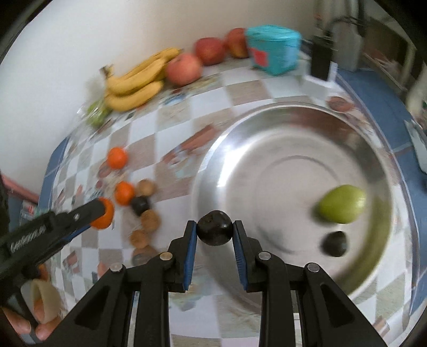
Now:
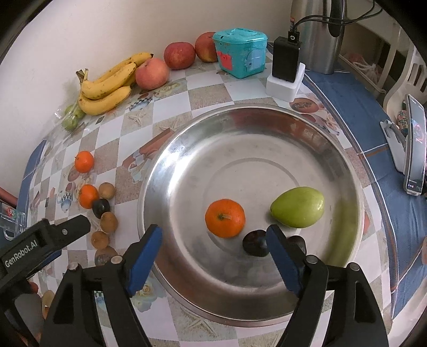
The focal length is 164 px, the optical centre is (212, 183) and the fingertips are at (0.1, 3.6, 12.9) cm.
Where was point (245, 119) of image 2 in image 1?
[288, 117]
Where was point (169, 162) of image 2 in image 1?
[219, 158]
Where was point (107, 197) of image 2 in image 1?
[147, 194]
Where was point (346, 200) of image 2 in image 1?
[380, 198]
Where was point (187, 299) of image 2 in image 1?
[240, 295]
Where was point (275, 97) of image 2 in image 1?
[312, 95]
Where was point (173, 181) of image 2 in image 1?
[223, 178]
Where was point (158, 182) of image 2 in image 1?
[209, 179]
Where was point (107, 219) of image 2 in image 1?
[150, 217]
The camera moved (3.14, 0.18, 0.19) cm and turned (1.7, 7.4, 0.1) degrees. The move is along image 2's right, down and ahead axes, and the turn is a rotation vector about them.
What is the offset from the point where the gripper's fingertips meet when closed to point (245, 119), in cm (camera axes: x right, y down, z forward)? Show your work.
In image 1: (288, 117)
Lens distortion: too large to triangulate
Depth by eye ~ 18.6 cm
Right of the camera ~ 4.0 cm
Down from the camera ~ -7.8 cm
Offset = (right, down, depth) - fingertips = (4.0, -7.8, 18.6) - (0.1, 3.6, 12.9) = (3.9, -11.4, 5.7) cm
Between the fingers? no
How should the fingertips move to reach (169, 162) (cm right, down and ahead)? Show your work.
In image 1: (219, 158)
Lens distortion: small
Corrected for the turn = (219, 158) rotated by (-1.7, -7.4, -0.1) degrees = (198, 163)
Disparity in x = 198 - 169 = 29 px
Pixels from centre = 198 - 212 = -14 px
Depth = (focal length * move right - pixels from centre * move ahead) / disparity = (164 * 3.14 - (-14) * 0.19) / 29 = (514.96 - (-2.66)) / 29 = 517.62 / 29 = 17.8 cm
Right of the camera ~ -4.8 cm
Down from the camera ~ -2.4 cm
Offset = (right, down, depth) - fingertips = (-4.8, -2.4, 17.8) - (0.1, 3.6, 12.9) = (-4.9, -6.0, 4.9) cm
Between the fingers? no
